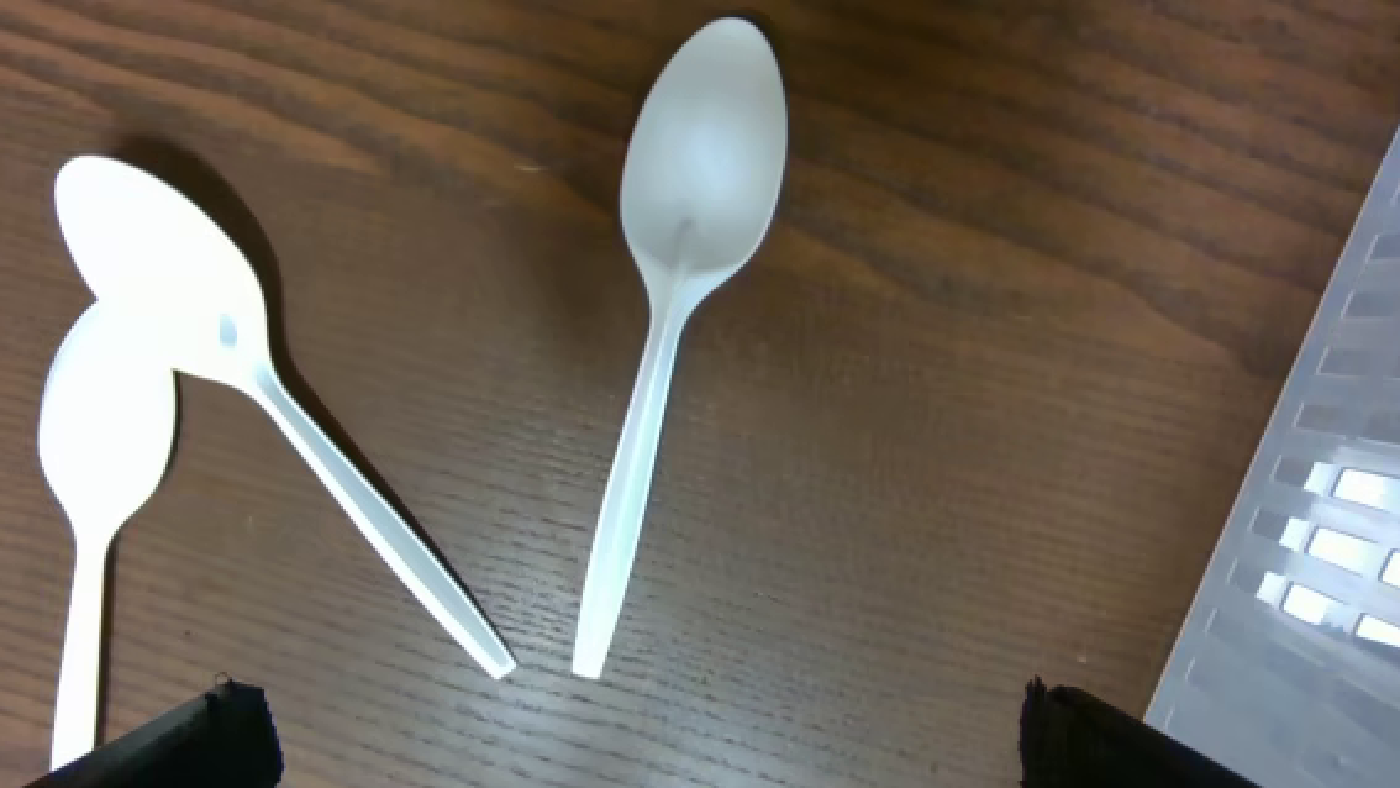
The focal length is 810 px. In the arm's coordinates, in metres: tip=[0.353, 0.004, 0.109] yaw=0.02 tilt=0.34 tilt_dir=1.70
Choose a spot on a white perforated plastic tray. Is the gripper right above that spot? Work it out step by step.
White perforated plastic tray: pixel (1287, 692)
Going straight down, the gripper lands at: (652, 518)
Error right in the image ≈ 0.141 m
Error up in the image ≈ -0.028 m
Image right, in the arm's axes = (cos(yaw), sin(yaw)) = (cos(0.02), sin(0.02)) = (1.000, 0.020)
Image up, in the arm's axes = (-sin(yaw), cos(yaw)) = (-0.020, 1.000)
Move = error right × image right + error up × image up = 0.141 × (1.000, 0.020) + (-0.028) × (-0.020, 1.000) = (0.142, -0.025) m
New position = tip + move = (0.353, 0.004) + (0.142, -0.025) = (0.495, -0.021) m
Distance to move = √(0.142² + (-0.025)²) = 0.144 m
Lined up (within 0.02 m)? 0.144 ≥ 0.02, so no
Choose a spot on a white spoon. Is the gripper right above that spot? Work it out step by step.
White spoon: pixel (107, 408)
Going straight down, the gripper lands at: (652, 518)
Error right in the image ≈ -0.148 m
Error up in the image ≈ 0.027 m
Image right, in the arm's axes = (cos(yaw), sin(yaw)) = (cos(0.02), sin(0.02)) = (1.000, 0.020)
Image up, in the arm's axes = (-sin(yaw), cos(yaw)) = (-0.020, 1.000)
Move = error right × image right + error up × image up = -0.148 × (1.000, 0.020) + 0.027 × (-0.020, 1.000) = (-0.149, 0.024) m
New position = tip + move = (0.353, 0.004) + (-0.149, 0.024) = (0.204, 0.028) m
Distance to move = √((-0.149)² + 0.024²) = 0.151 m
Lined up (within 0.02 m)? 0.151 ≥ 0.02, so no
